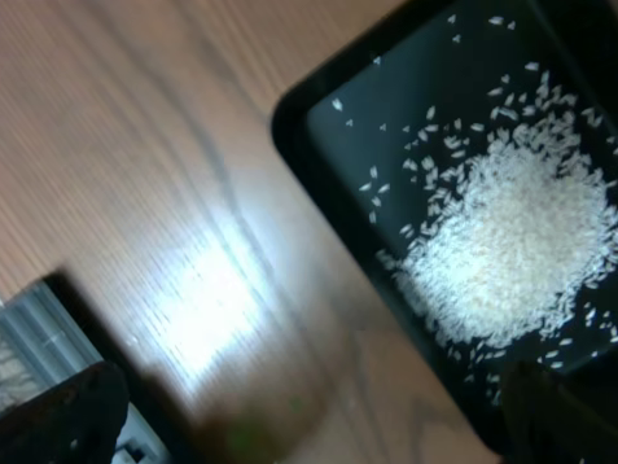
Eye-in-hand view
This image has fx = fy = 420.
Q: What distance separates the surface at (454,40) from the camera? Roughly is fine. Answer in a sentence.
A: The surface at (454,40) sits about 10 inches away.
Q: Say the depth of the surface at (201,310). Roughly is fine. Tell me briefly.
A: Roughly 12 inches.
Q: Estimate the distance that separates the surface at (543,279) and the surface at (399,430). Roughly is fine. Answer in a sentence.
A: The distance is about 6 inches.
